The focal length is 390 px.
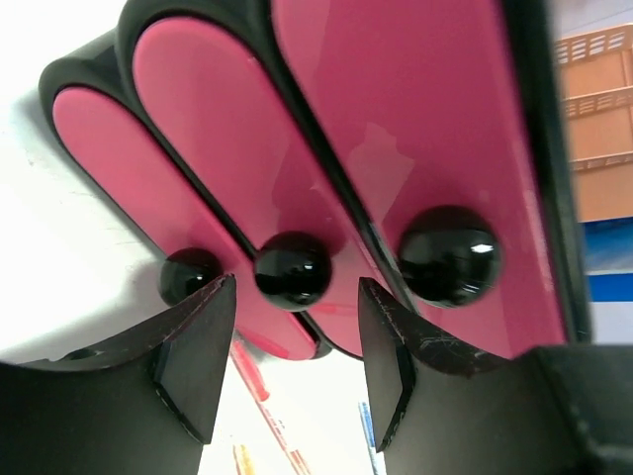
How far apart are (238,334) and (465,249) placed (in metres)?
0.169

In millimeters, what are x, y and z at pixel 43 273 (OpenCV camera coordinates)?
(-112, 14, 162)

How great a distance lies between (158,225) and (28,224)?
0.051 meters

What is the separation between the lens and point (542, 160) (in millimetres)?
97

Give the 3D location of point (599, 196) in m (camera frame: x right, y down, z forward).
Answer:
(0.399, -0.061, 0.526)

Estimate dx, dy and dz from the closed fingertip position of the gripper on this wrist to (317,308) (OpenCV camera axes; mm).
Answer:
(10, 15, 34)

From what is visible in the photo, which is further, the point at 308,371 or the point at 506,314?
the point at 308,371

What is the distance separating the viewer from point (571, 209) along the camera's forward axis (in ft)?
0.348

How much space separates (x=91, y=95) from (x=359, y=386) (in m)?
0.318

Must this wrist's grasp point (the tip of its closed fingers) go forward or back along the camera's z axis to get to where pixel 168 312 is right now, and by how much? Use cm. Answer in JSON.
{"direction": "back", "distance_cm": 4.4}

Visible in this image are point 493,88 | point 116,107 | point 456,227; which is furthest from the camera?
point 116,107

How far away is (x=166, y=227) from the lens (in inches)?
6.81

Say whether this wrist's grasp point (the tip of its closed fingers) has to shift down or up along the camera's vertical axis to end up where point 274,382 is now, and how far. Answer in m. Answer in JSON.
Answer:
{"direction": "down", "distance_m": 0.081}

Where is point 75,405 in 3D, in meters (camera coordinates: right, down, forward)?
(-0.031, 0.022, 0.052)

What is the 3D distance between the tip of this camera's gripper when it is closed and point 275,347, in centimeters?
9.0

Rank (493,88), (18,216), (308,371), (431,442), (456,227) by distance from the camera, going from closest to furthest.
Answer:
1. (431,442)
2. (493,88)
3. (456,227)
4. (18,216)
5. (308,371)

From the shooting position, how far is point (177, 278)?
171 mm

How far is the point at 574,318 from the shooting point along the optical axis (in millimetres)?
134

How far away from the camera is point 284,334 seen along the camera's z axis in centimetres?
21.1

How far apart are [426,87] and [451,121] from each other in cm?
1.1

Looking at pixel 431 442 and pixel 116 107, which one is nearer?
pixel 431 442

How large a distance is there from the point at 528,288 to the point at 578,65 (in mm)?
591

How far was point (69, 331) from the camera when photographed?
6.59 inches

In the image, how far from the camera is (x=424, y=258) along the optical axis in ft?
0.365

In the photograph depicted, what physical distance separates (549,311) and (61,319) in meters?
0.193

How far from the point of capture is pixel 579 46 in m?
0.517

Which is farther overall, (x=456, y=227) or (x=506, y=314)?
(x=506, y=314)
